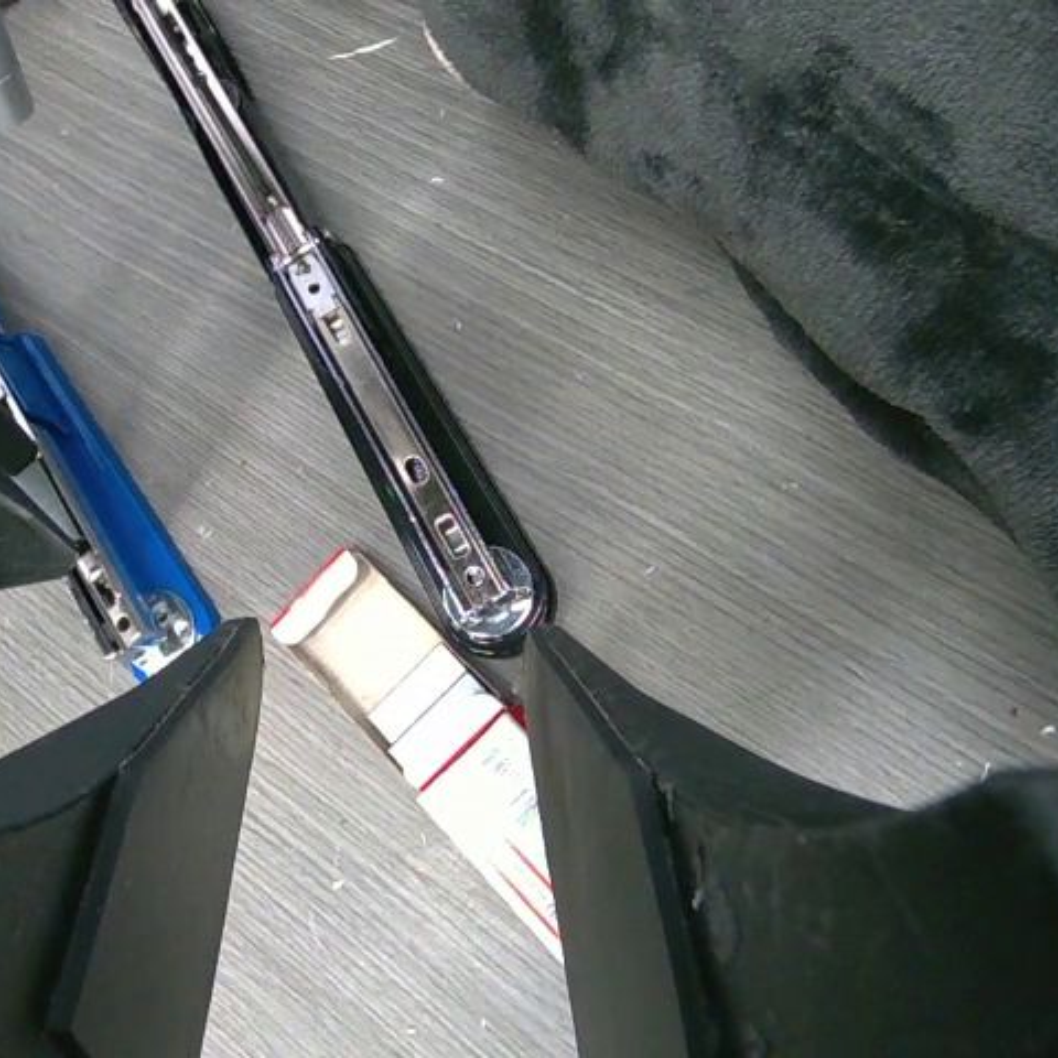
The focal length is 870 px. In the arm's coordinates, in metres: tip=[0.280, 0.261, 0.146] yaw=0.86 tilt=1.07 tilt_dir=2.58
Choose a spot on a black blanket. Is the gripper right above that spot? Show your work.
Black blanket: pixel (895, 164)
Going straight down, the gripper lands at: (505, 665)
Error right in the picture ~ 0.087 m
Error up in the picture ~ 0.080 m
Picture right, in the arm's axes = (cos(yaw), sin(yaw)) = (cos(0.86), sin(0.86)) = (0.652, 0.758)
Picture up, in the arm's axes = (-sin(yaw), cos(yaw)) = (-0.758, 0.652)
Move = error right * picture right + error up * picture up = 0.087 * (0.652, 0.758) + 0.080 * (-0.758, 0.652) = (-0.004, 0.118) m
Target = tip + move = (0.280, 0.261) + (-0.004, 0.118) = (0.276, 0.379) m
Length of the move = sqrt((-0.004)**2 + 0.118**2) = 0.118 m
Lined up (within 0.02 m)? 0.118 >= 0.02, so no
